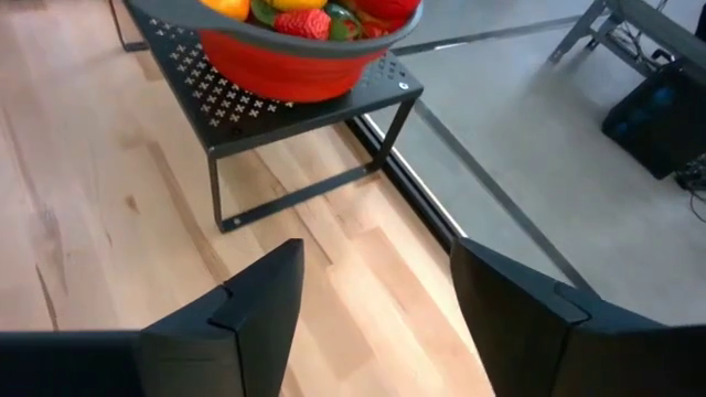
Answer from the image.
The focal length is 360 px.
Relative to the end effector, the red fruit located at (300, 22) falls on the left.
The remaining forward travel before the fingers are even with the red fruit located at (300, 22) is 14.7 cm.
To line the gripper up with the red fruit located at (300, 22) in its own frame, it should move 4.2 cm left and 7.8 cm up.
